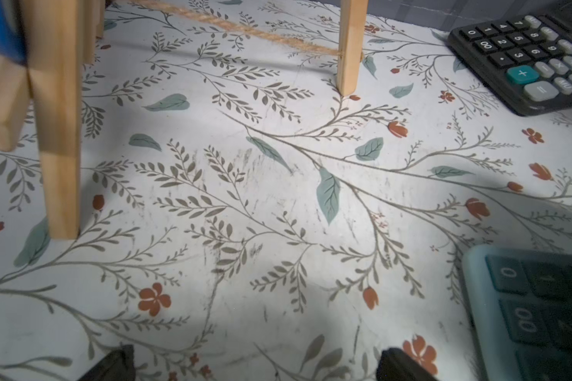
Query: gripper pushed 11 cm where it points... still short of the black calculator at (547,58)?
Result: yes
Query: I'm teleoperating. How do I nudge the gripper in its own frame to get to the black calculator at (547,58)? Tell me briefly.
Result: Move 266 mm right, 100 mm up and 206 mm forward.
